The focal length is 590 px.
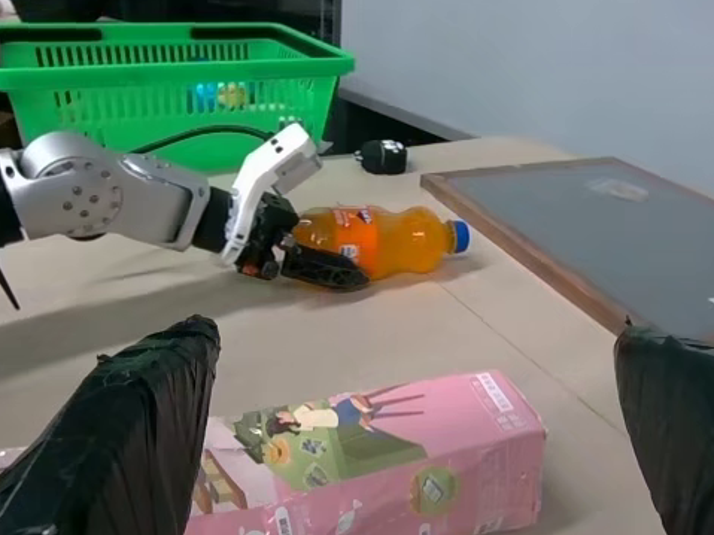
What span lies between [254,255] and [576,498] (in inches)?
10.40

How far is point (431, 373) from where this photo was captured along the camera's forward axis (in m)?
0.38

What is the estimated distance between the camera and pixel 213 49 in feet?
2.77

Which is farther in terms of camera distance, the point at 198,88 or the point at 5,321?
the point at 198,88

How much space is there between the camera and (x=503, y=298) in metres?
0.46

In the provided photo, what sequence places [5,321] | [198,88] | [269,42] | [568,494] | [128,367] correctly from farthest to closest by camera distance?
[269,42], [198,88], [5,321], [568,494], [128,367]

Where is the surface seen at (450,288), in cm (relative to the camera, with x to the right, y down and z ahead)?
(7.5, 1.7, 46.9)

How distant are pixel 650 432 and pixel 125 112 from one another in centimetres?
63.7

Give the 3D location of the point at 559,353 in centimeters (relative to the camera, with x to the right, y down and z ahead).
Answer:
(13.8, 5.9, 39.7)

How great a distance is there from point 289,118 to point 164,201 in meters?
0.35

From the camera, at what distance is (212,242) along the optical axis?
430mm

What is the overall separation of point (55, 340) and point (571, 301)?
375 mm

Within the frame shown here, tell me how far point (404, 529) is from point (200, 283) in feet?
0.92

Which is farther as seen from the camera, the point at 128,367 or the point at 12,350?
the point at 12,350

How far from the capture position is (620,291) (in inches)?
17.08

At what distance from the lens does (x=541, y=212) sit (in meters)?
0.57

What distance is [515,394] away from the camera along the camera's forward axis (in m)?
0.28

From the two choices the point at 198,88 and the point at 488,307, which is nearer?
the point at 488,307

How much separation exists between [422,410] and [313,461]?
0.186 ft

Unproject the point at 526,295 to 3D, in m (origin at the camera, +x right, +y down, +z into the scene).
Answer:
(0.134, 0.023, 0.462)

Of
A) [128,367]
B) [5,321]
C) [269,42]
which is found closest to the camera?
[128,367]

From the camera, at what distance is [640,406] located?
0.295 ft

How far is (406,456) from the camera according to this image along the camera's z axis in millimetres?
251
